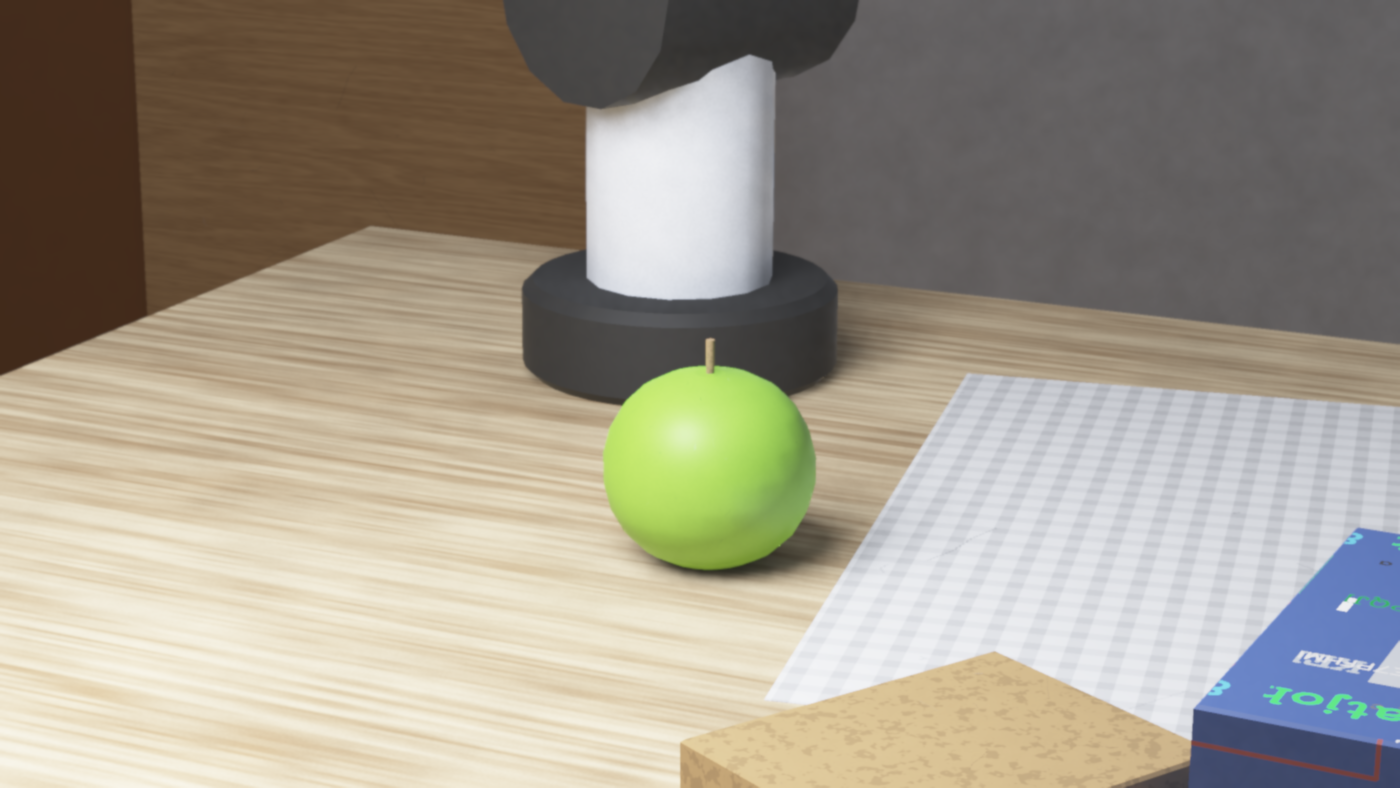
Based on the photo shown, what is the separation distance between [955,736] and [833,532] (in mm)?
234

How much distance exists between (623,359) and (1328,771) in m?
0.475

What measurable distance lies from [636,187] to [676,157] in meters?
0.019

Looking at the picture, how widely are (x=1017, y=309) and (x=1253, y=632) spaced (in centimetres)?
35.5

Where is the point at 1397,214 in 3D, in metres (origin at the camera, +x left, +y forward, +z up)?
(-0.784, 3.190, 0.202)

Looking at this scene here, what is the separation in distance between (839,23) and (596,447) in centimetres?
18.3

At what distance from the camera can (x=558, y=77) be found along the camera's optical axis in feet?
3.286

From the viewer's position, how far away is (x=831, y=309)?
3.386ft

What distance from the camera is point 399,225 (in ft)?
6.951

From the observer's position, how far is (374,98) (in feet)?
6.887

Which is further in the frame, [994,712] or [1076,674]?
[1076,674]

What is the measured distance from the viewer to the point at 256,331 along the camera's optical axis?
1101mm

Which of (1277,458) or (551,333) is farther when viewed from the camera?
(551,333)

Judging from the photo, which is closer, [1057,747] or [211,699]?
[1057,747]

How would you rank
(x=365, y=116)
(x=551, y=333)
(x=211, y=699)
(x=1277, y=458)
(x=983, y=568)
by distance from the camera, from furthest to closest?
(x=365, y=116) > (x=551, y=333) > (x=1277, y=458) > (x=983, y=568) > (x=211, y=699)

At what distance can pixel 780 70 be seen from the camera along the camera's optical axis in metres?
1.027

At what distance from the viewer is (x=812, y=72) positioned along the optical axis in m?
3.196

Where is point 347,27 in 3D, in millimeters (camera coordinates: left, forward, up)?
(260, 2093, 270)

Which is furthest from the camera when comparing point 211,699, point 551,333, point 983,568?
point 551,333

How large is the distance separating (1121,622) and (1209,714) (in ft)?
0.798

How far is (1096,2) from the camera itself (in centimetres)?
314.9

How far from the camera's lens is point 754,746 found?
25.36 inches

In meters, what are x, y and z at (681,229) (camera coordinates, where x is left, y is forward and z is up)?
(0.007, 1.008, 0.058)
